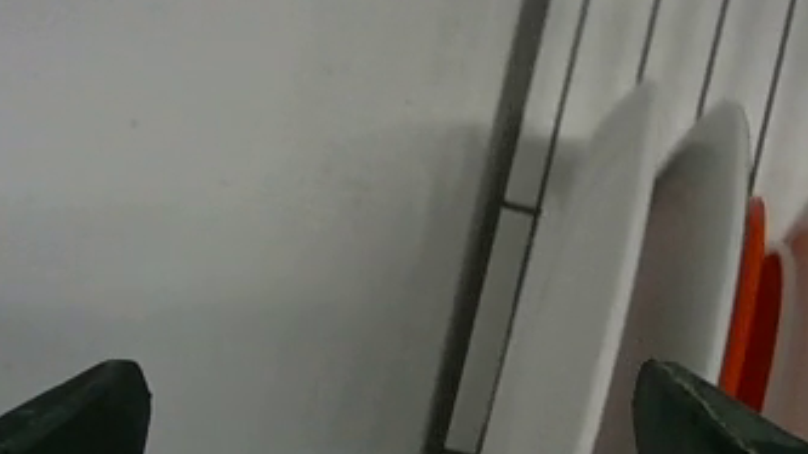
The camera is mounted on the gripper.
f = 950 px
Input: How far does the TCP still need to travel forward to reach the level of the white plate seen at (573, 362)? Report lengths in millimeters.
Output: 49
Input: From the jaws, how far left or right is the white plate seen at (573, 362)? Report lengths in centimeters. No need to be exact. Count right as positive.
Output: 4
